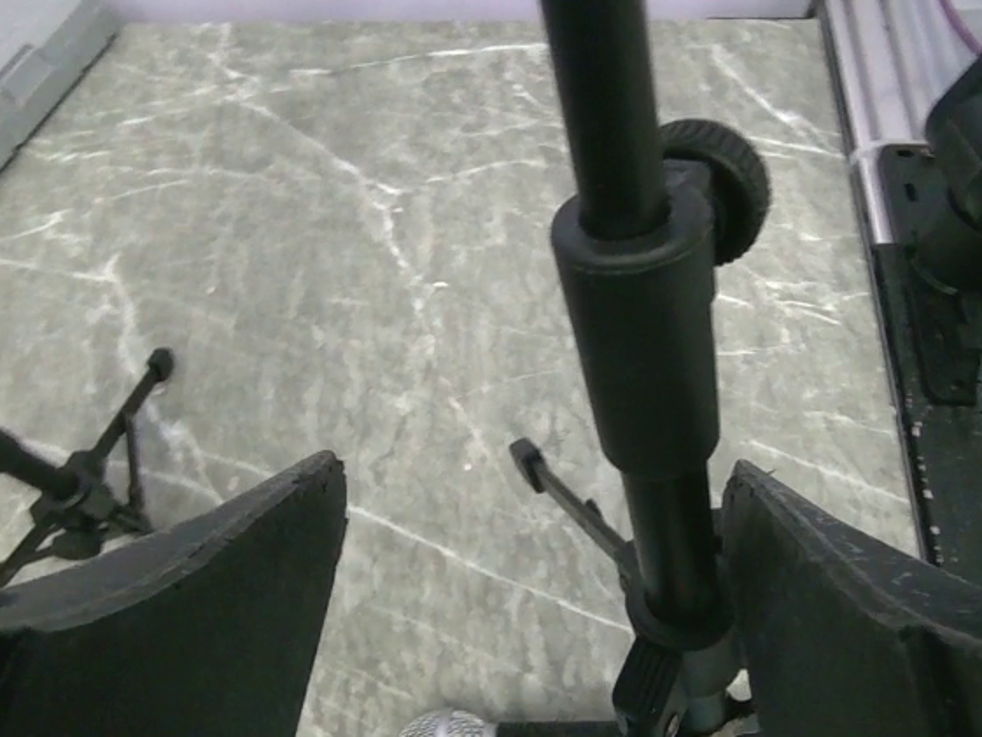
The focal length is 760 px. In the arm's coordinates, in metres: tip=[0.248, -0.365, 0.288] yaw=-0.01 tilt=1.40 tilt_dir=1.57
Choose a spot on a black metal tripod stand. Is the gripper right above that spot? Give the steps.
Black metal tripod stand: pixel (662, 214)
Going straight down, the gripper lands at: (582, 678)
Offset right in the picture: about 0.021 m
Offset up in the picture: about 0.003 m
Picture right, in the arm's axes = (cos(yaw), sin(yaw)) = (cos(-0.01), sin(-0.01)) = (1.000, -0.010)
Picture up, in the arm's axes = (-sin(yaw), cos(yaw)) = (0.010, 1.000)
Move = offset right * picture right + offset up * picture up = 0.021 * (1.000, -0.010) + 0.003 * (0.010, 1.000) = (0.021, 0.003) m
Goal = tip + move = (0.248, -0.365) + (0.021, 0.003) = (0.269, -0.362) m
Distance to move = sqrt(0.021^2 + 0.003^2) = 0.021 m
Lined up (within 0.02 m)? 0.021 >= 0.02, so no
